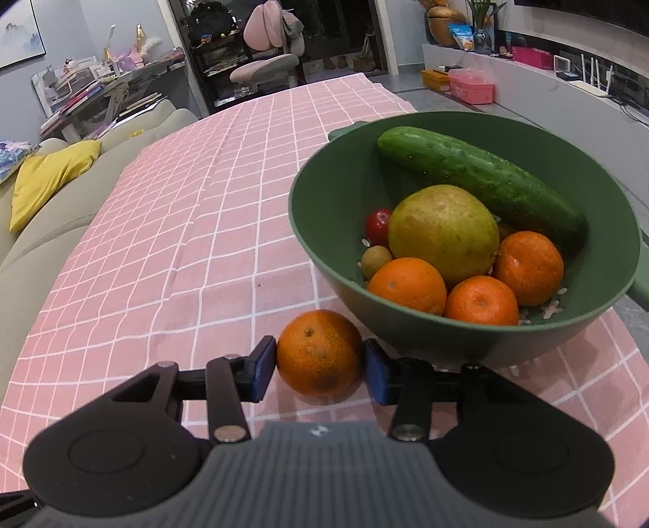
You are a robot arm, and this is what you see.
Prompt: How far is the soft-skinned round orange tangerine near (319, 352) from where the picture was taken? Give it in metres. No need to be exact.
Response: Approx. 0.12m.

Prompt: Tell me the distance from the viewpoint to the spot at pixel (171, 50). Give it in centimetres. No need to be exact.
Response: Approx. 177cm.

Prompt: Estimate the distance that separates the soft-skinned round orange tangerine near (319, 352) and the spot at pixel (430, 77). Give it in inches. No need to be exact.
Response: Approx. 92in.

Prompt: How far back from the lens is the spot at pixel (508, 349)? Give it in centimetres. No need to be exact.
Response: Approx. 9cm.

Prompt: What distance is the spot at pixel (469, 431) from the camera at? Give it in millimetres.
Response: Approx. 53mm.

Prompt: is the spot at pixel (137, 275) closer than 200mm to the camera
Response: No.

